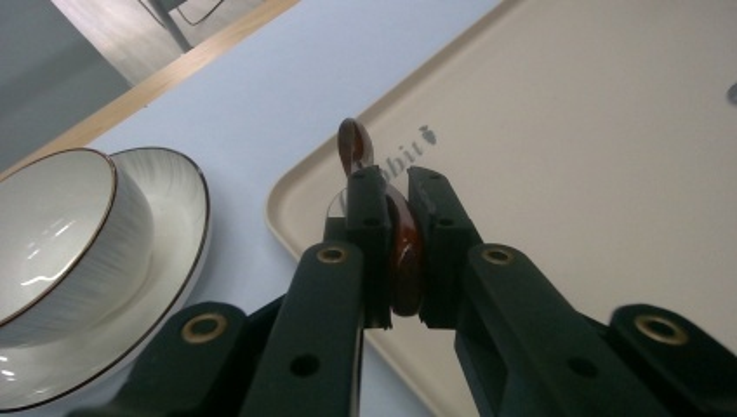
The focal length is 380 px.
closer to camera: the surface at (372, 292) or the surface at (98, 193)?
surface at (372, 292)
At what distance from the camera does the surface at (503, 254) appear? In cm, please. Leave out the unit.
7.9
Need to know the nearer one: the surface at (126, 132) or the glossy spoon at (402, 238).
glossy spoon at (402, 238)
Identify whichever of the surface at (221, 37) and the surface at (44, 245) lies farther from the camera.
surface at (221, 37)
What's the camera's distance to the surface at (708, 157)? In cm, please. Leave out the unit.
20.8
